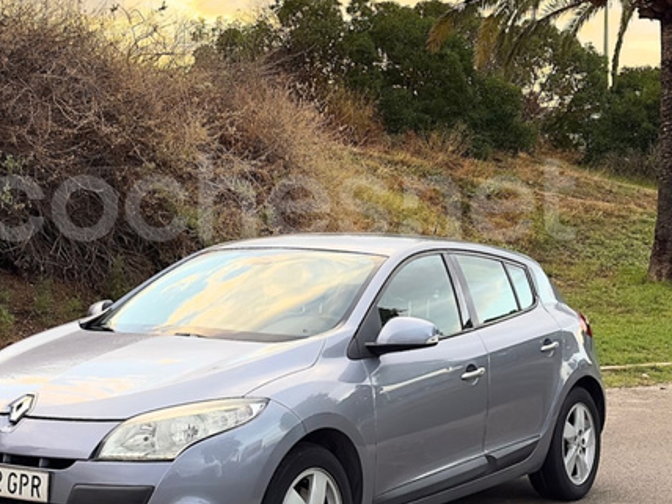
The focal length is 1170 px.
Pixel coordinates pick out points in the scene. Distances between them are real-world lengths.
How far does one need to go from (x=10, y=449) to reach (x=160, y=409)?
0.63m

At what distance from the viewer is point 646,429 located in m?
9.93

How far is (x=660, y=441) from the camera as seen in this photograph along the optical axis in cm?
931

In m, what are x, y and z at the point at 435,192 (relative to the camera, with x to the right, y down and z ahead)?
(2.21, -1.33, 26.21)

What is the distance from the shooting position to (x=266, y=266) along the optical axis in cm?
627

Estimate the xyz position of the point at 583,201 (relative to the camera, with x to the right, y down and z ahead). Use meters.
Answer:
(6.27, -1.29, 30.11)

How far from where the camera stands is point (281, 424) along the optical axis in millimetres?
4857

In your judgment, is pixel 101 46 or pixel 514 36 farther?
pixel 514 36

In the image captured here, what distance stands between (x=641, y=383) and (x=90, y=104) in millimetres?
6897

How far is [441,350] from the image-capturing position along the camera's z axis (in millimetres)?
6012

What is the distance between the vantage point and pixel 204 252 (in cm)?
679

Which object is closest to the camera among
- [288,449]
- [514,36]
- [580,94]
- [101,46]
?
[288,449]

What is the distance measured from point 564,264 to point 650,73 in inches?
1497

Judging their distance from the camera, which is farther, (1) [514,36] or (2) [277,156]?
(1) [514,36]

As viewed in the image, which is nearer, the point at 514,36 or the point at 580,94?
the point at 514,36

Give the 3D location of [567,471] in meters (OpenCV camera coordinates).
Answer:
(1.37, 1.30, 7.10)

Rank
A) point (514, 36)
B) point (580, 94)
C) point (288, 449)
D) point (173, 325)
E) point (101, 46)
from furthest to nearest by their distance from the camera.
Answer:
point (580, 94), point (514, 36), point (101, 46), point (173, 325), point (288, 449)

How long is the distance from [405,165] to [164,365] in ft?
75.9

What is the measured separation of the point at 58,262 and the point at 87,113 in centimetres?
176

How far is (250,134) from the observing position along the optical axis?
1617 cm

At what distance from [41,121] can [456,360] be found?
796 centimetres

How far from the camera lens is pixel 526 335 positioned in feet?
22.2

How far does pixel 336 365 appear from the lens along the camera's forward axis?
5336 mm
